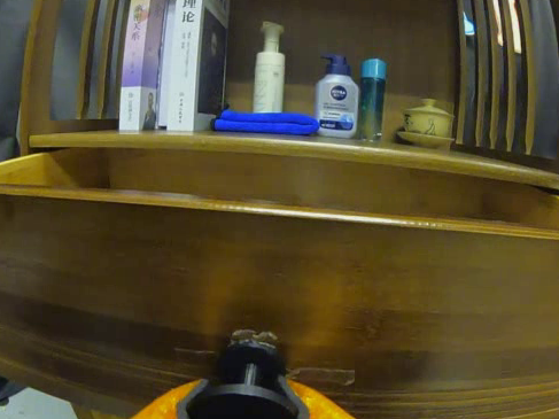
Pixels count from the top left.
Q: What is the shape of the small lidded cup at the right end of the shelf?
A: It is a rounded bowl with a domed lid topped by a small knob.
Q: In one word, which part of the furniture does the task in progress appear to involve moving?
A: Drawer
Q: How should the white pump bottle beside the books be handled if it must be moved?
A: It should be grasped around its body and kept upright, without pressing the pump head.
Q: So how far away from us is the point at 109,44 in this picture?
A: 428 millimeters
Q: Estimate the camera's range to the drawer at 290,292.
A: 141 millimeters
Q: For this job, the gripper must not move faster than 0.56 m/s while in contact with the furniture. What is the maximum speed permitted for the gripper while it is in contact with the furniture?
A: The maximum permitted speed is 0.56 m/s.
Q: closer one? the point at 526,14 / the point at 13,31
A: The point at 526,14
